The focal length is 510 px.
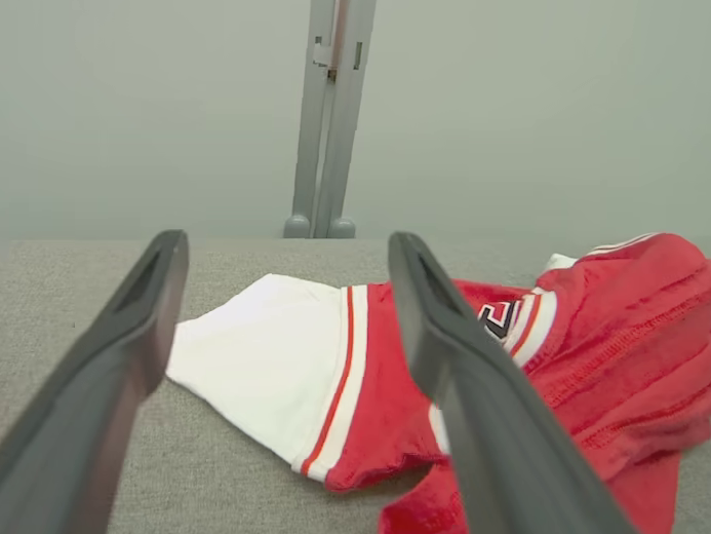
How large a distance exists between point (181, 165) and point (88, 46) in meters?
0.194

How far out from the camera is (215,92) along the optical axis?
0.635 meters

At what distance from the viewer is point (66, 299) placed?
0.320 m

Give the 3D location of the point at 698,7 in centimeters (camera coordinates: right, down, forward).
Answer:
(48.3, -36.8, 75.0)

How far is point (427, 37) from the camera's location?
667 mm

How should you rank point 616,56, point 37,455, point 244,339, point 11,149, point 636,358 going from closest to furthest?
point 37,455, point 636,358, point 244,339, point 11,149, point 616,56

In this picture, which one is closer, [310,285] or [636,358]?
[636,358]

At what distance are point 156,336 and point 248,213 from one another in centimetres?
68.3

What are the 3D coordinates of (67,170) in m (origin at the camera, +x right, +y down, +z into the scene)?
(-0.395, -0.131, 0.630)

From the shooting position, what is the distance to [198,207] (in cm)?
71.7

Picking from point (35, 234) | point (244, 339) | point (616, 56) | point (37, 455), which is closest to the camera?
point (37, 455)

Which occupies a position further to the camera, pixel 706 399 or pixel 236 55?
pixel 236 55

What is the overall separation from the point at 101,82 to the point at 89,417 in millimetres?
648

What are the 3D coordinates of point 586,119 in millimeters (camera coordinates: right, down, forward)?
(344, -224, 802)

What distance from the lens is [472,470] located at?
0.238 feet

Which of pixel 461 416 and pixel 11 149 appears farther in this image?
pixel 11 149

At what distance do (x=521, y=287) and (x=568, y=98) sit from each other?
0.471m

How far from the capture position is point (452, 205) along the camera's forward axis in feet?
2.708

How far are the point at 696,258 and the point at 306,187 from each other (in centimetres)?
52.1

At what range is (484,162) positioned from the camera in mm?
795

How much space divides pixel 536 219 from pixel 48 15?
779mm

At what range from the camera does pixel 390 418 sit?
0.272 m

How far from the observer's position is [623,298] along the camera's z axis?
296mm
